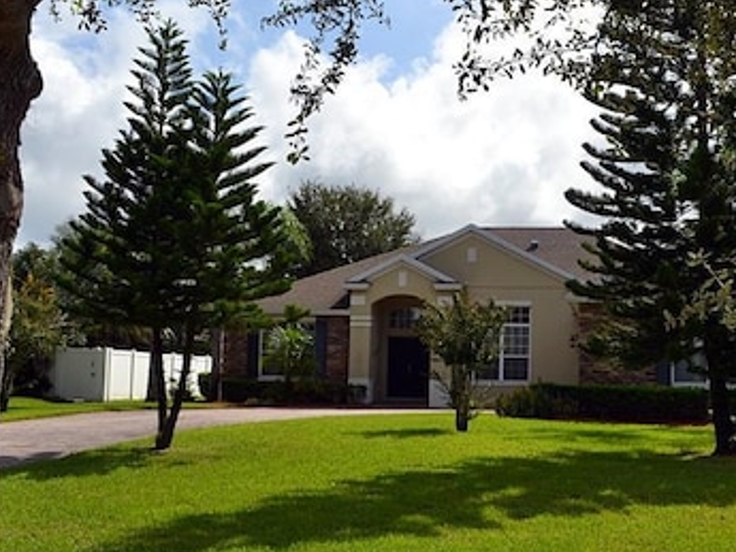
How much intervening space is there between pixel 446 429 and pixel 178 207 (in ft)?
20.4

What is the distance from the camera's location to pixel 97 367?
3426 centimetres

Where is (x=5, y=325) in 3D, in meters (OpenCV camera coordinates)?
(-1.91, 0.26, 6.46)

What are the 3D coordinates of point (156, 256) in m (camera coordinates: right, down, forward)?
(-3.09, -0.29, 17.68)

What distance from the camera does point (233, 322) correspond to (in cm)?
1854

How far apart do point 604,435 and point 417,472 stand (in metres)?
6.52

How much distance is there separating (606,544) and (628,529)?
79 centimetres

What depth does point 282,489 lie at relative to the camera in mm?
13737

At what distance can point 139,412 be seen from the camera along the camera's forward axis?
2751cm

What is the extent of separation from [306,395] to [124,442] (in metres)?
10.8

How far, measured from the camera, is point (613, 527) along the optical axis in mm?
11184

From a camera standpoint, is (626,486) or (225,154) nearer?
(626,486)

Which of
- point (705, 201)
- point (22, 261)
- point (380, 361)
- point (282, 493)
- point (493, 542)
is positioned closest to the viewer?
point (493, 542)

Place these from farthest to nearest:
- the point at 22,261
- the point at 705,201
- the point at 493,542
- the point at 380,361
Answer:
the point at 22,261 → the point at 380,361 → the point at 705,201 → the point at 493,542

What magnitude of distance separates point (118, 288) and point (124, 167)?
1839 mm

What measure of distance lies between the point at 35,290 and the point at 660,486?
2056 cm

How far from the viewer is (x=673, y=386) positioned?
2622 cm

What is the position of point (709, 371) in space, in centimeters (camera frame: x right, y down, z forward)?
(527, 149, 1779)

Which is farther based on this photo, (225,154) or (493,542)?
(225,154)

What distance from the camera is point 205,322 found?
1811cm

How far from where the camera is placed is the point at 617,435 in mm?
20452

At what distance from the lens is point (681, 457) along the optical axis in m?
17.2

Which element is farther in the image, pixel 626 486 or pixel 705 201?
pixel 705 201
